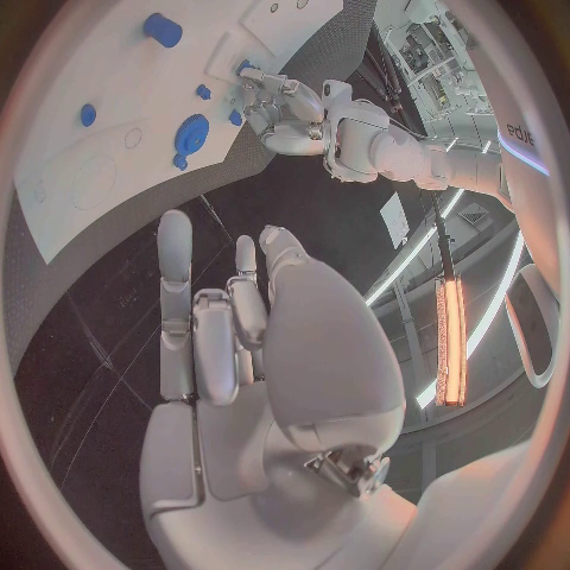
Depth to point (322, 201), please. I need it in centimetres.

approximately 96.8 cm

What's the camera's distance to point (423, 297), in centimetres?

approximately 180.2 cm

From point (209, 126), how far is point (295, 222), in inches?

approximately 33.8 in

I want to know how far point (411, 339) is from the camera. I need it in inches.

approximately 61.8 in

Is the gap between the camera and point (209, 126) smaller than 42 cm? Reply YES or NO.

YES

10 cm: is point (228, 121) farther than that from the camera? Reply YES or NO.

YES

